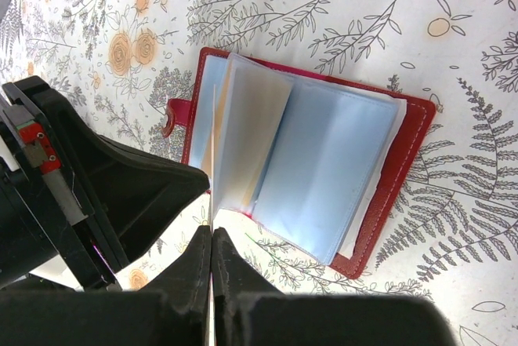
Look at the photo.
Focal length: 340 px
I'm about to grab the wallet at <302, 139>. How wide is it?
About 10.2 cm, judging by the image.
